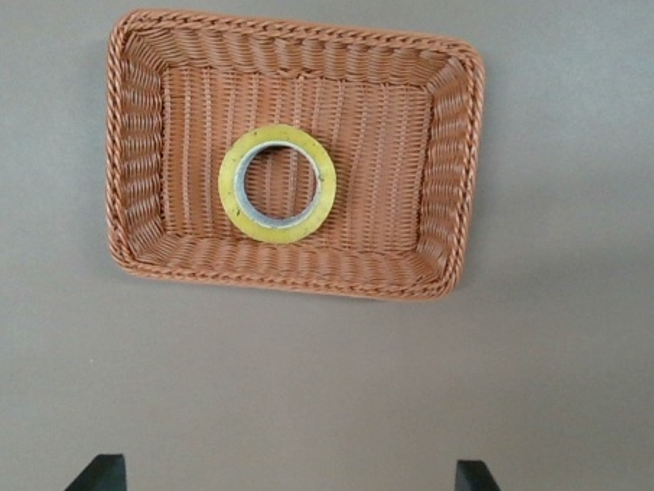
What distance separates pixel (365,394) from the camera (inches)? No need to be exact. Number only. 25
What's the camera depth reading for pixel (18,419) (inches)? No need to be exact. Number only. 25
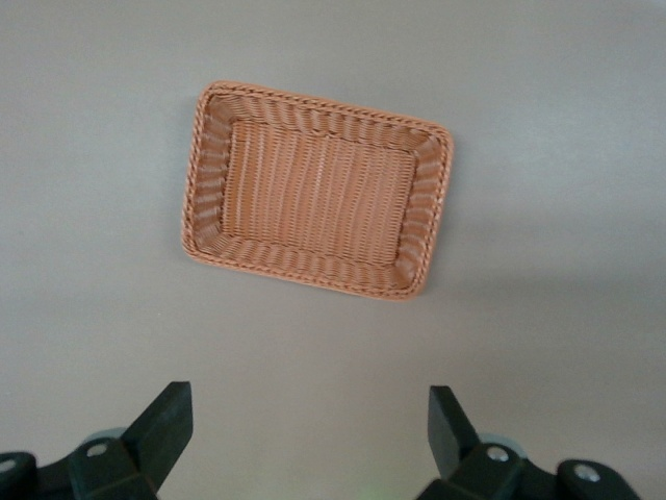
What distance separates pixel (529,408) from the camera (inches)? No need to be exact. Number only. 26
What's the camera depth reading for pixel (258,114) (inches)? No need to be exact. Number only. 22
